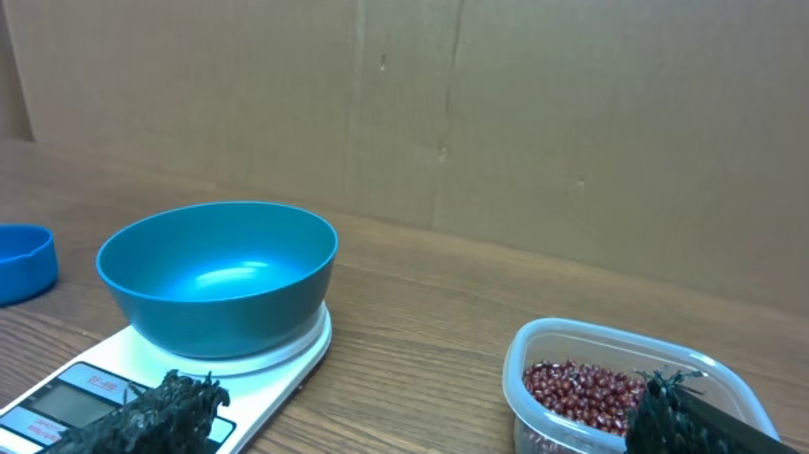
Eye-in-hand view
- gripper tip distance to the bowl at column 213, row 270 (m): 0.36
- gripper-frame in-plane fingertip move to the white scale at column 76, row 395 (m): left by 0.24, down by 0.14
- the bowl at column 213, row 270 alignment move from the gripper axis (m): left by 0.19, down by 0.12
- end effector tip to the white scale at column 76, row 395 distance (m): 0.31
